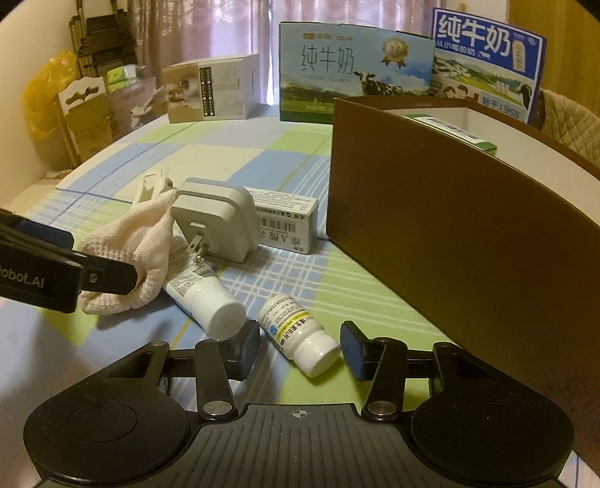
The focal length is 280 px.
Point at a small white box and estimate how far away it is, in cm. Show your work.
Position in the image: (286, 216)
Endpoints: (274, 247), (284, 193)
Apparent size = sqrt((284 - 274)^2 + (247 - 193)^2) = 55 px
Actual size: about 4.5 cm
Depth = focal length * actual size / apparent size = 280 * 4.5 / 55 = 22.9 cm
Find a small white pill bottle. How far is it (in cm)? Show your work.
Position in the image: (299, 336)
Endpoints: (266, 302), (329, 367)
Apparent size = sqrt((329 - 266)^2 + (367 - 302)^2) = 91 px
Actual size: about 5.1 cm
Depth = focal length * actual size / apparent size = 280 * 5.1 / 91 = 15.7 cm
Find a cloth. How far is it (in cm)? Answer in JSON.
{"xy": [138, 239], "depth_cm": 16.4}
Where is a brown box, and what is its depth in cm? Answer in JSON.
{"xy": [490, 244], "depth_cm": 11.9}
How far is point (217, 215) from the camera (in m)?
0.178
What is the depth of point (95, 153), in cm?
94.5
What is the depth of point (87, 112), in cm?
82.2
